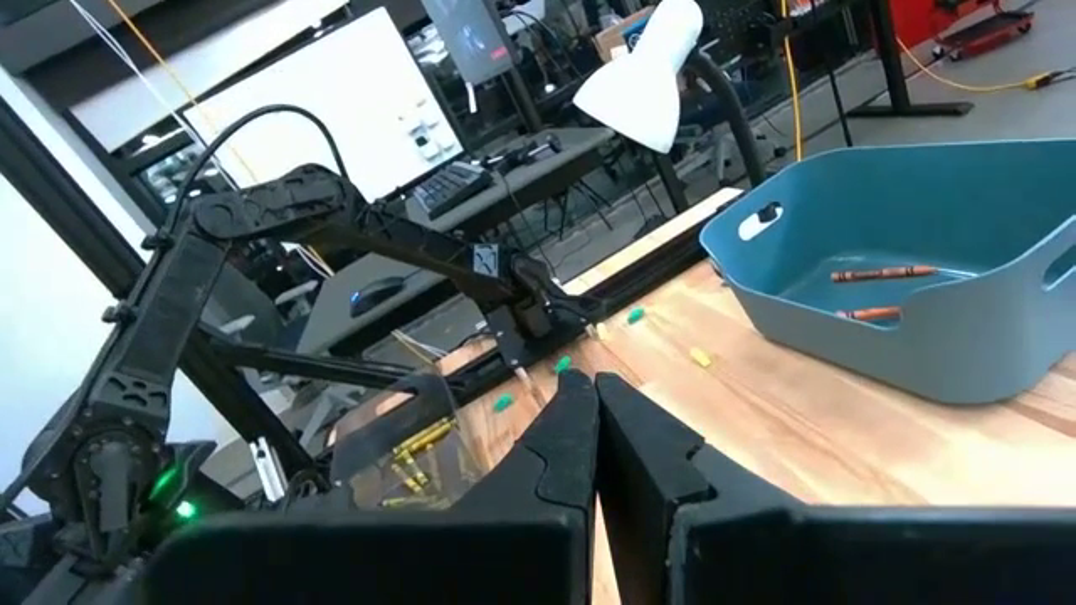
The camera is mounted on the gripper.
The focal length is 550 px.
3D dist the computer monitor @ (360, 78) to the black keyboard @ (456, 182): 92.4 in
